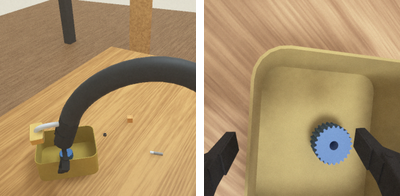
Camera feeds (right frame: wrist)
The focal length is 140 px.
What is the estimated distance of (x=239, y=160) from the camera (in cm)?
17.2

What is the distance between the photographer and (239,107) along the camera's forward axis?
16.9 cm

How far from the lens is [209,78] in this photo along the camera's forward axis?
16.0 centimetres

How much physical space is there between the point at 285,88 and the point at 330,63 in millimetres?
64

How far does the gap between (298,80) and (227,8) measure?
0.114m

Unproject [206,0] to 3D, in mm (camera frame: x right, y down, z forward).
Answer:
(-105, -107, 156)

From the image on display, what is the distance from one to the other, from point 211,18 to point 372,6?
0.664 ft

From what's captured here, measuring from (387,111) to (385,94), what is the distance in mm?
21

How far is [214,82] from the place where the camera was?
6.38 inches

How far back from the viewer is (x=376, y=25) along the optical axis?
199mm

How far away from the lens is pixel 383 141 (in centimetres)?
17.8

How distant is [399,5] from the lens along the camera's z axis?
205mm

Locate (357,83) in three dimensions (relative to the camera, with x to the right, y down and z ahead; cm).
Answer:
(7.5, -1.9, 19.5)

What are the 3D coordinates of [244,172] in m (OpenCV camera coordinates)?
(-0.071, 0.091, 0.174)

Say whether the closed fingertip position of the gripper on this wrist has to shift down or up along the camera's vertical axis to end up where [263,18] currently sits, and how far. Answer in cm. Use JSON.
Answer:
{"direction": "up", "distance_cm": 12.9}

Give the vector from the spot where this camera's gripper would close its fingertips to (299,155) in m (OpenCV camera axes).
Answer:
(0.002, 0.038, 0.060)

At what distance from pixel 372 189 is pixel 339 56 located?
18.5cm

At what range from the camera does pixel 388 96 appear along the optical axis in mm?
175

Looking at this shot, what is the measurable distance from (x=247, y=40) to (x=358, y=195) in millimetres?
254

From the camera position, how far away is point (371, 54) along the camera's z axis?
0.200 metres
